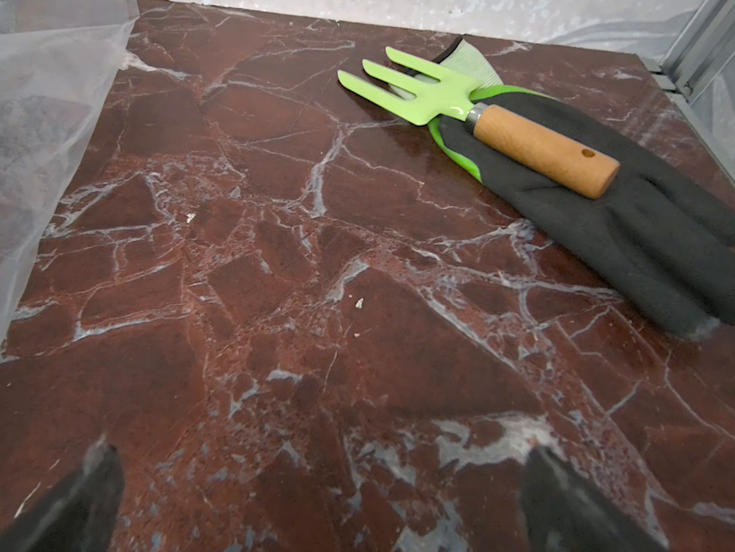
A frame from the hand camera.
Estimate how much forward motion is left before the fingertips draw even with the black glove near column 627, row 220.
A. 264 mm
B. 131 mm
-> B
Estimate the left/right move needed to align the gripper with the green hand fork near column 416, row 90.
A. left by 67 mm
B. right by 67 mm
-> B
Along the gripper frame's vertical axis, how far is the green hand fork near column 416, row 90 from where the gripper points?
A. down by 44 mm
B. up by 44 mm
-> B
